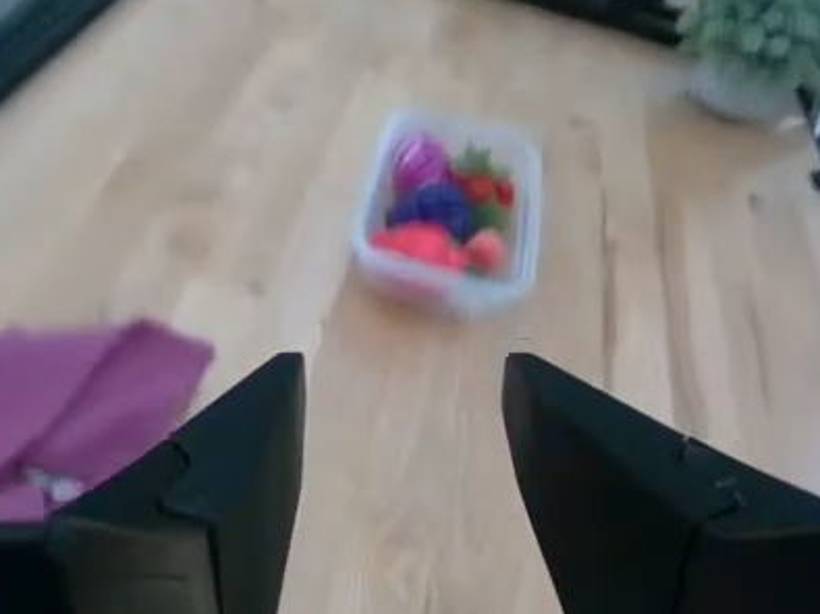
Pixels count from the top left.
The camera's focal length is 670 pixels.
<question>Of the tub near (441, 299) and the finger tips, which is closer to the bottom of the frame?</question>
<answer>The finger tips are nearer the bottom of the frame than the tub near (441, 299).</answer>
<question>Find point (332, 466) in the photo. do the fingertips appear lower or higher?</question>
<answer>In the photo, the fingertips appear higher than point (332, 466).</answer>
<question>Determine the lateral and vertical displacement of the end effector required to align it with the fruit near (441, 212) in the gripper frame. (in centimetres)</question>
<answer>To center the fruit near (441, 212) on the tool axis, the gripper moves 5.3 centimetres to the right and 6.4 centimetres down.</answer>
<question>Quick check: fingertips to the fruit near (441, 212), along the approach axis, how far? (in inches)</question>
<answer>The axial distance from the jaws to the fruit near (441, 212) is 13.9 inches.</answer>
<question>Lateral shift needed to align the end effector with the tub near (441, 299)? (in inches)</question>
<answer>The lateral move that lines the hand up with the tub near (441, 299) is 1.9 inches to the right.</answer>
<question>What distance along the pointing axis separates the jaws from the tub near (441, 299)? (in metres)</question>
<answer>The forward distance from the fingertips along the approach axis to the tub near (441, 299) is 0.311 metres.</answer>
